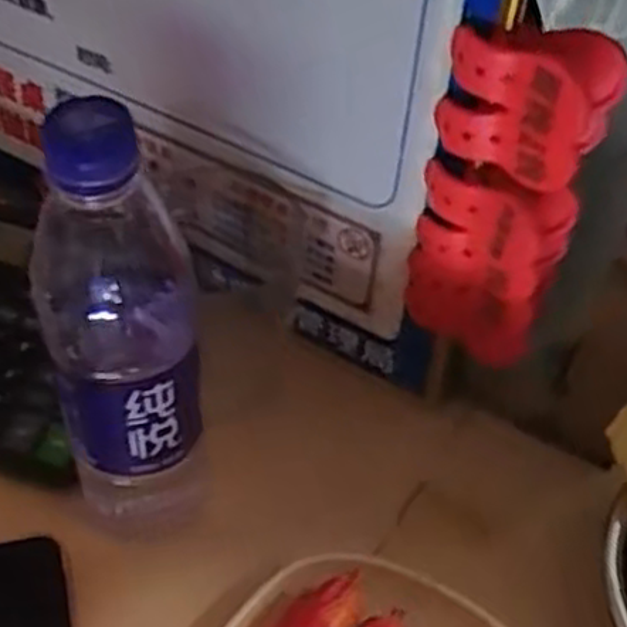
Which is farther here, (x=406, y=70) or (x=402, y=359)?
(x=402, y=359)

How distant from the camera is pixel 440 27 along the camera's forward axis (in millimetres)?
366

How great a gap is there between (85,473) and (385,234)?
175 millimetres

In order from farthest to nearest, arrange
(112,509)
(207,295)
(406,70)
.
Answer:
(207,295)
(112,509)
(406,70)

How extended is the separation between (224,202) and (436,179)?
0.402 feet

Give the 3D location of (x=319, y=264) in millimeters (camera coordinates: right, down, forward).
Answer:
(2, -23, 480)

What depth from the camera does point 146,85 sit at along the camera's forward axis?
1.521 feet

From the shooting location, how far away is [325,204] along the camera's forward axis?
45.2 cm

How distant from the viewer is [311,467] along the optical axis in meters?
0.492

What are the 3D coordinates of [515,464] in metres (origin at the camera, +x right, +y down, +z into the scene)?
(0.098, 0.075, 0.493)

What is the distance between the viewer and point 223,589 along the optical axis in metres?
0.438

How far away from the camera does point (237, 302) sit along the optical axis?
519mm

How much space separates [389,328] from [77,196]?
8.24 inches

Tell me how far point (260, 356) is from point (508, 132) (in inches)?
7.66

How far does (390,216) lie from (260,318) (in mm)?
112

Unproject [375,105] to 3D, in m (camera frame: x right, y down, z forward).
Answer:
(0.023, -0.081, 0.404)

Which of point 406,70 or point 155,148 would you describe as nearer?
point 406,70

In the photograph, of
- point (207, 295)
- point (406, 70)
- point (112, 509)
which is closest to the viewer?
point (406, 70)

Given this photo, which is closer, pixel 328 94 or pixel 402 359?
pixel 328 94

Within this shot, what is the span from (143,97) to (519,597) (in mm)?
292

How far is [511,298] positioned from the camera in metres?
0.414

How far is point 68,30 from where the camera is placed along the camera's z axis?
46.4 centimetres

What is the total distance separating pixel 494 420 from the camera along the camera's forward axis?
1.658 feet
